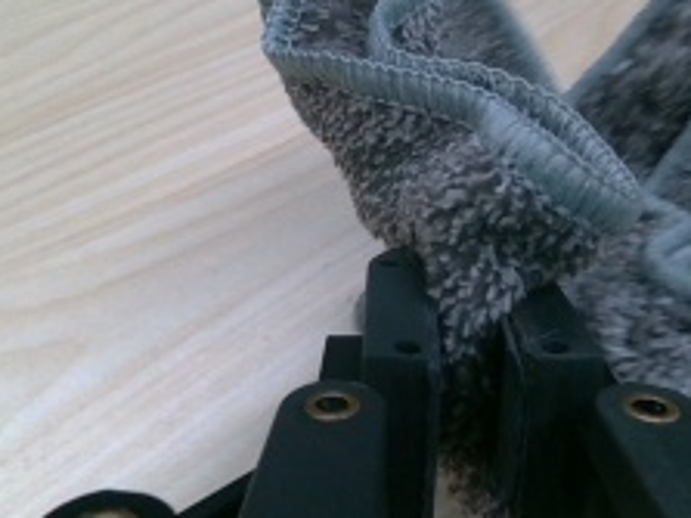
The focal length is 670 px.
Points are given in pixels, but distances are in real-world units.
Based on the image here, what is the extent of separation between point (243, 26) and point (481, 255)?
0.668 ft

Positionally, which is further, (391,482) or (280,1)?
(280,1)

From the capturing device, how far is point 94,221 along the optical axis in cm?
20.2

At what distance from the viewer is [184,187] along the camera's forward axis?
0.212m

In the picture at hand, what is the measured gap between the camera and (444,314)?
0.302 ft

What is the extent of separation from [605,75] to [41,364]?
158mm

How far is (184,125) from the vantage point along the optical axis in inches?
9.02

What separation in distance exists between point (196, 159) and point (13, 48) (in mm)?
89

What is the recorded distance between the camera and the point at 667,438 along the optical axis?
0.215 feet

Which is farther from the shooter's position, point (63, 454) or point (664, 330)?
point (63, 454)

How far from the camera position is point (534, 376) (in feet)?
0.253

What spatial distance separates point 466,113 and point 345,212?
0.117 m

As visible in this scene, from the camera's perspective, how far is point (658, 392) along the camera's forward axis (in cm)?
7.4

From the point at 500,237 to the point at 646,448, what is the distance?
37 millimetres

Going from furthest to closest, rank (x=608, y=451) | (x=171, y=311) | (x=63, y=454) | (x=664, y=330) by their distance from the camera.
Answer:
(x=171, y=311)
(x=63, y=454)
(x=664, y=330)
(x=608, y=451)

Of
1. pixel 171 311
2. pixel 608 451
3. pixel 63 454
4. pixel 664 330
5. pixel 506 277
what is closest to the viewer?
pixel 608 451

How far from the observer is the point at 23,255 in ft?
0.635

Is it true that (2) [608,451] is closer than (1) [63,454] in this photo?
Yes

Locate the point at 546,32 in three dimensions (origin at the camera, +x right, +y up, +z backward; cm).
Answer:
(8.4, 9.4, -27.5)

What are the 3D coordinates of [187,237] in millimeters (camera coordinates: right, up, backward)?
(-46, 6, -200)

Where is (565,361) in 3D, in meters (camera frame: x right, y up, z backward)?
(0.026, -0.012, -0.077)

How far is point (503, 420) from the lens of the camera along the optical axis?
0.285 feet

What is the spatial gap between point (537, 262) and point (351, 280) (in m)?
0.102
